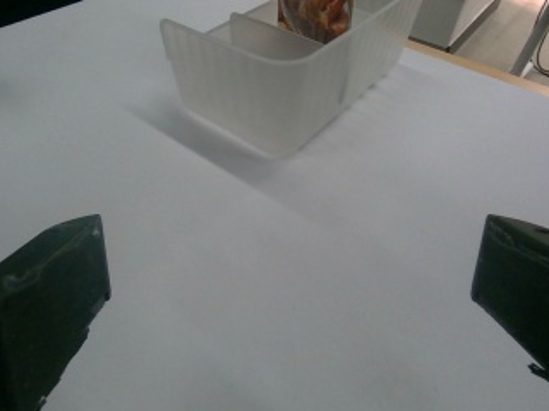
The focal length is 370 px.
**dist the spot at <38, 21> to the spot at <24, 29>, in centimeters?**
2.4 cm

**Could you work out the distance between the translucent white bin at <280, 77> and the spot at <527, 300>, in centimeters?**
20.2 cm

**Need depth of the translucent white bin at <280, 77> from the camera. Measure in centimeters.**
24.3 cm

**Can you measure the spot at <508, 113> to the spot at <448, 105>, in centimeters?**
5.5 cm

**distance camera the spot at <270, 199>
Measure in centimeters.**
28.1 cm

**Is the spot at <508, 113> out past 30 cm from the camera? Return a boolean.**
True

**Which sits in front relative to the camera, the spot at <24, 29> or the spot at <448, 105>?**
The spot at <448, 105>

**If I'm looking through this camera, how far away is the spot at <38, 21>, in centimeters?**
46.9 cm

